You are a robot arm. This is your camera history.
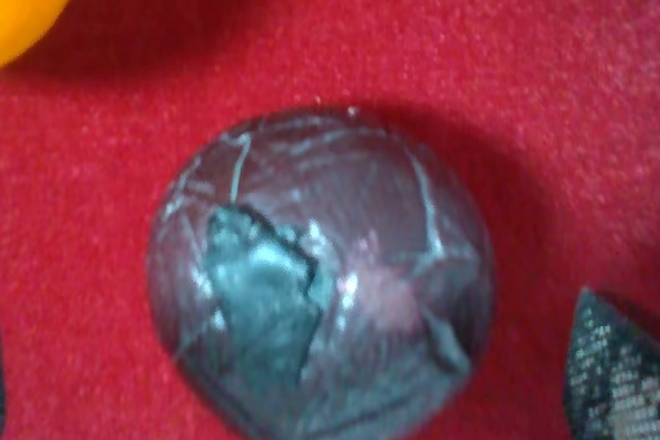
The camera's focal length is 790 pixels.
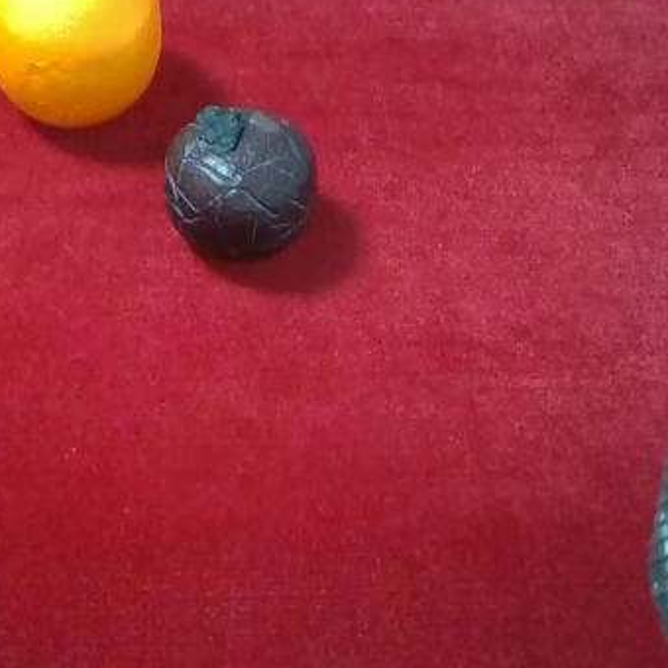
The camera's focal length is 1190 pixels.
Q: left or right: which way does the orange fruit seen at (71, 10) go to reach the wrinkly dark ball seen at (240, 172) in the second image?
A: right
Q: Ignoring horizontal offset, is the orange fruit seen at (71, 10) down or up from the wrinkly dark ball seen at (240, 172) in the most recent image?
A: up
